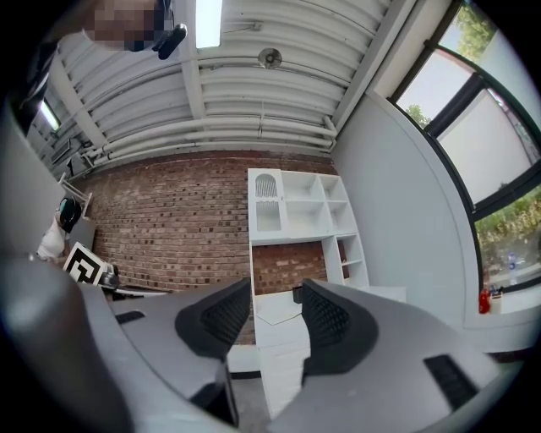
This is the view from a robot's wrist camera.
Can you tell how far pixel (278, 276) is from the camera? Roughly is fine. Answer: Its depth is about 110 centimetres.
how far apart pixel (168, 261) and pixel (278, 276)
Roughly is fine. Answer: My estimate is 104 centimetres.
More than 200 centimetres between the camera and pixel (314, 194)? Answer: No.
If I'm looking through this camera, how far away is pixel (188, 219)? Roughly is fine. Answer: Depth: 113 centimetres.
